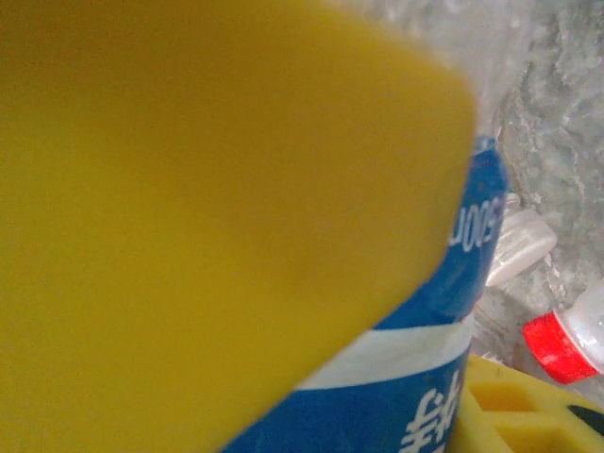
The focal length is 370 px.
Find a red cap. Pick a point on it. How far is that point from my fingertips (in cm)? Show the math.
Where the fingertips would meet: pixel (307, 366), depth ≈ 9.3 cm
Red cap: pixel (559, 356), depth ≈ 15.8 cm
Forward = object depth - fingertip depth = 15.8 - 9.3 = 6.5 cm
Right of the fingertips ≈ 11.0 cm
Down from the fingertips ≈ 2.1 cm
Distance = √(forward² + right² + down²) = √(6.5² + 11.0² + 2.1²) = 12.9 cm
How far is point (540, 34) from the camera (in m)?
0.219
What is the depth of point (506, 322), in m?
0.197
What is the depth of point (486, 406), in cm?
7.0
